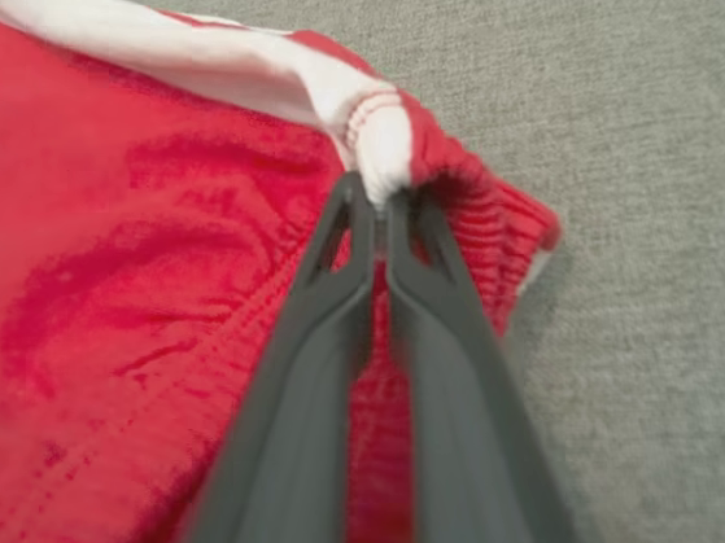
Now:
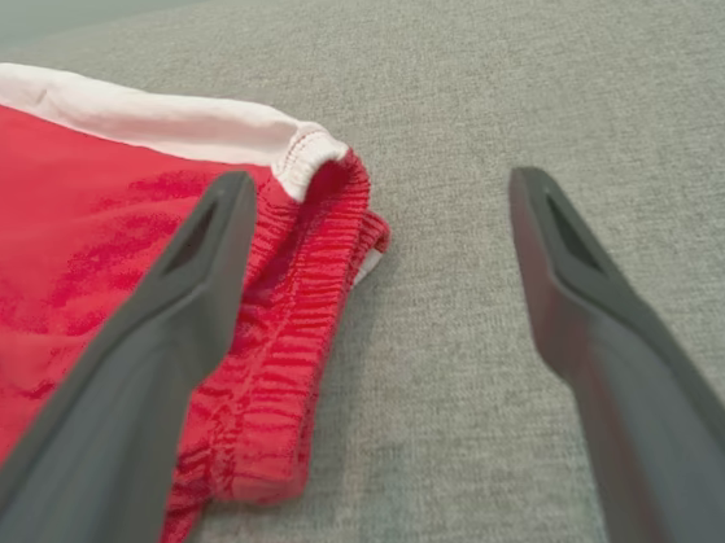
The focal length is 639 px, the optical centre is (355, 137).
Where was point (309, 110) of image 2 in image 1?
[415, 13]
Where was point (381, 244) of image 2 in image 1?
[548, 238]
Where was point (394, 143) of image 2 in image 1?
[556, 56]
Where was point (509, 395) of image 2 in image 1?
out of view
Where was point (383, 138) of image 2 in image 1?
[536, 48]
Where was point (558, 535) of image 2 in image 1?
out of view
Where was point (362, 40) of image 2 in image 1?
out of view
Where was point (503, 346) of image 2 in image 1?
out of view
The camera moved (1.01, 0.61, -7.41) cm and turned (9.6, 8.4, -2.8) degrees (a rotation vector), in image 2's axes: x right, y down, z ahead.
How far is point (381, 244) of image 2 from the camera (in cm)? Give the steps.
Match in image 1: (548, 238)
Lens distortion: small
Corrected for the turn = (548, 238) rotated by (-9.6, -8.4, 2.8) degrees = (447, 354)
Shift in y = 354 - 244 = 110 px
Pixels from centre = 354 - 137 = 217 px
Depth = (focal length · move down - pixels from centre · move ahead) / shift = (639 · 0.61 - 217 · (-7.41)) / 110 = (389.79 - (-1607.97)) / 110 = 1997.76 / 110 = 18.2 cm
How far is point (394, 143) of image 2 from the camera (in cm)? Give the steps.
Match in image 1: (556, 56)
Lens distortion: small
Corrected for the turn = (556, 56) rotated by (-9.6, -8.4, 2.8) degrees = (457, 172)
Shift in x = 457 - 394 = 63 px
Pixels from centre = 457 - 355 = 102 px
Depth = (focal length · move right - pixels from centre · move ahead) / shift = (639 · 1.01 - 102 · (-7.41)) / 63 = (645.39 - (-755.82)) / 63 = 1401.21 / 63 = 22.2 cm
